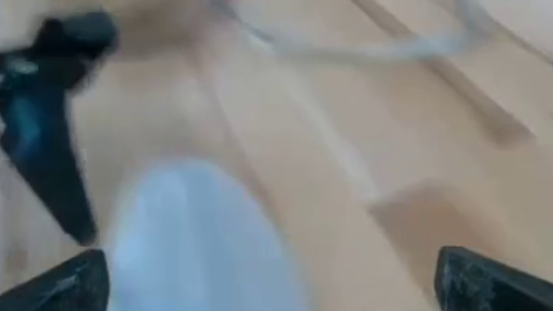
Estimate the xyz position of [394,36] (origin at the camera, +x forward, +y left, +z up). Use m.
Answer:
(0.318, -0.071, 0.073)

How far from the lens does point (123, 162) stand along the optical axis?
0.27 metres

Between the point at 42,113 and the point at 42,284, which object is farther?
the point at 42,113

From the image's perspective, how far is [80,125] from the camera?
0.30 m

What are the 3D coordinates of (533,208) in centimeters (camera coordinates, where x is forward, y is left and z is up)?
(22.0, -10.9, -2.3)

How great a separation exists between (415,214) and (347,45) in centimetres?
13.3

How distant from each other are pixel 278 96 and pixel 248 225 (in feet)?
0.31

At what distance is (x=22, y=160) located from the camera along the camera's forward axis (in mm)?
217

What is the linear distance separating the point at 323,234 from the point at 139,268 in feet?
0.28

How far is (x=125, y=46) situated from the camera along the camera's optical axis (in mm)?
340

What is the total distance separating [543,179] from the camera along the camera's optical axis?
0.23 m

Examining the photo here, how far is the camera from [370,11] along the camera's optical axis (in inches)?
13.39

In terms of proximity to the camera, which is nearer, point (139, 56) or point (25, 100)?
point (25, 100)

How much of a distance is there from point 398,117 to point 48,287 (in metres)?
0.22

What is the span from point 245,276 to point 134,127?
13.0 cm

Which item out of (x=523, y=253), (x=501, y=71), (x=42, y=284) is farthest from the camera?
(x=501, y=71)

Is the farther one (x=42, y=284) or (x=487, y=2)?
(x=487, y=2)

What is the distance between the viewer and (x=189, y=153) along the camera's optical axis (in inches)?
10.64

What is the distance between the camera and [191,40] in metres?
0.35

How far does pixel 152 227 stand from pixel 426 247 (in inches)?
4.84

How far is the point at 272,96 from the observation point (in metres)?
0.29

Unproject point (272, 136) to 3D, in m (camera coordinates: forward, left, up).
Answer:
(0.271, 0.003, 0.010)

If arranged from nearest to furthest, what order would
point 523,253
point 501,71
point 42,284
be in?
point 42,284
point 523,253
point 501,71
